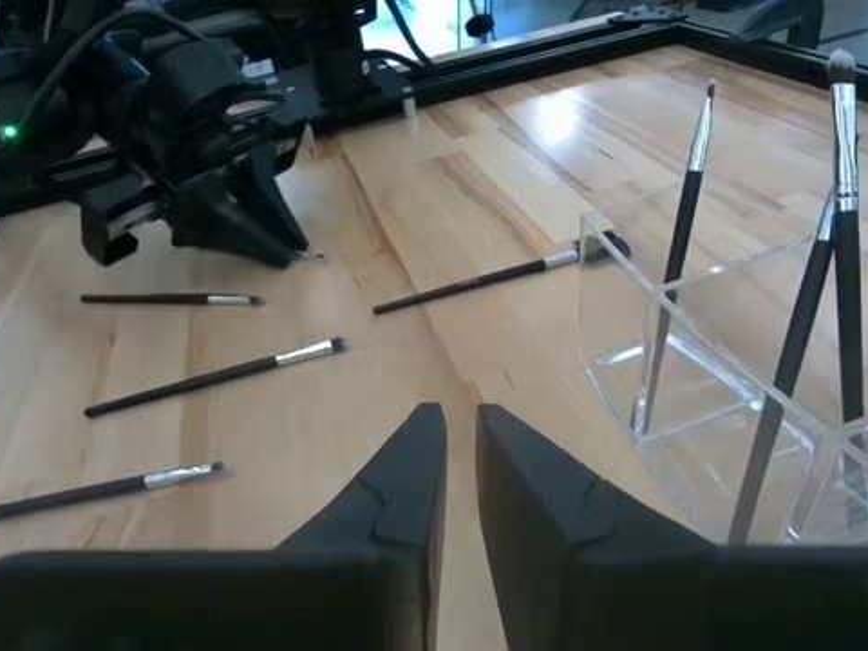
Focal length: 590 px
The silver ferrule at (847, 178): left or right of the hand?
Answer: right
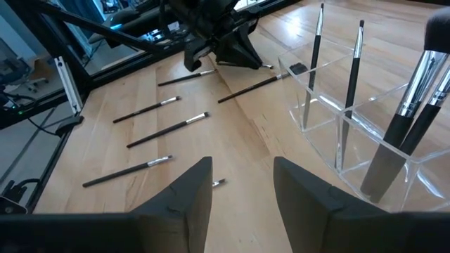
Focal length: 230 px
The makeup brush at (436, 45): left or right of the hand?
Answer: right
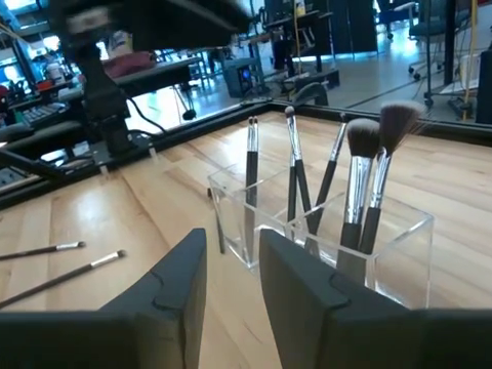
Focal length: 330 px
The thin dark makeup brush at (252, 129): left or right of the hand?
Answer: right
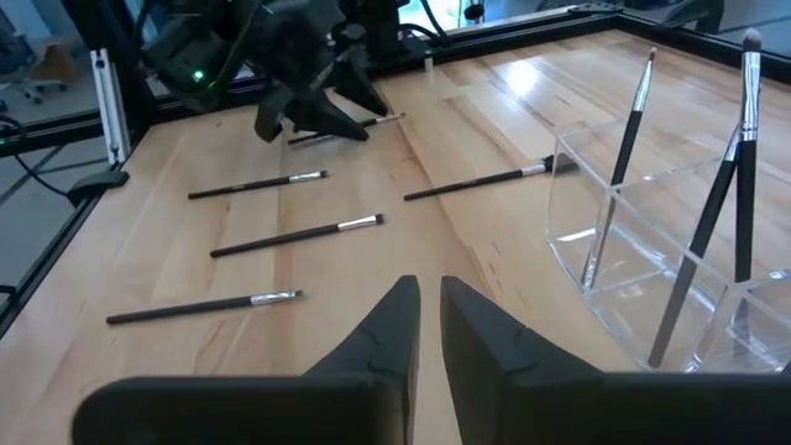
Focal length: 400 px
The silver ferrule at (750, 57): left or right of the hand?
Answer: right
